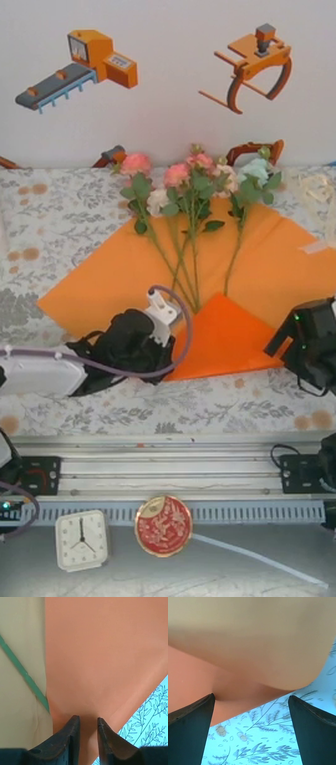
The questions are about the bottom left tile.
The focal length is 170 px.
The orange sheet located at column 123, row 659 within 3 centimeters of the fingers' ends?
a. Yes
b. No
b.

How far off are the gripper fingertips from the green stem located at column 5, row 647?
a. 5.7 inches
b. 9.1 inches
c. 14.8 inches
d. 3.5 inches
d.

